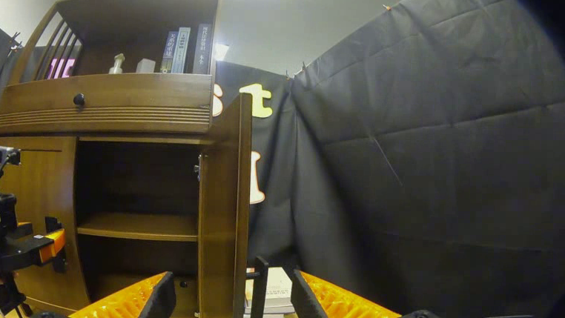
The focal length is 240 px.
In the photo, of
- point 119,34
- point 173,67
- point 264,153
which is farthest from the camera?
point 264,153

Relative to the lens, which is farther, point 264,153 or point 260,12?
point 260,12

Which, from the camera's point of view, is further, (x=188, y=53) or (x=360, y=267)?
(x=360, y=267)

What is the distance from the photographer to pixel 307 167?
4.056 ft

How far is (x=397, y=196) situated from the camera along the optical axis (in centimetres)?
76.4

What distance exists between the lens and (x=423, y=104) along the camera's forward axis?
69.9 cm

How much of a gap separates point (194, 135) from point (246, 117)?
28.9 cm

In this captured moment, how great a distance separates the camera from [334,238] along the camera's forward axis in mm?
995

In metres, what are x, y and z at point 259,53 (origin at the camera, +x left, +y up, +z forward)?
(0.134, 0.916, 1.649)

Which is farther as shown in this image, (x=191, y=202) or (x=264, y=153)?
(x=264, y=153)

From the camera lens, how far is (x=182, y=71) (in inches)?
22.57

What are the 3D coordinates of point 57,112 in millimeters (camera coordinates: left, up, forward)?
(464, 129, 327)

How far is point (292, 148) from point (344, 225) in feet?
1.99

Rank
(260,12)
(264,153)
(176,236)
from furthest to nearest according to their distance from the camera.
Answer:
(260,12) > (264,153) > (176,236)

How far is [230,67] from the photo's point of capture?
4.760 ft

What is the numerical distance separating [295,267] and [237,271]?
111.4cm

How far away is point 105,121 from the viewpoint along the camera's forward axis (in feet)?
1.23

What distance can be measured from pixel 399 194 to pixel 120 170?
3.222 ft

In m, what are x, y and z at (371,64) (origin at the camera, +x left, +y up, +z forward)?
(-0.407, 0.465, 0.918)

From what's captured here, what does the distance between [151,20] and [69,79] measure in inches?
18.92

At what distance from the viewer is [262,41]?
167.1cm

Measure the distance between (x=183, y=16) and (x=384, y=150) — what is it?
0.91 m

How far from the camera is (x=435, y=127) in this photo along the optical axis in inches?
25.78
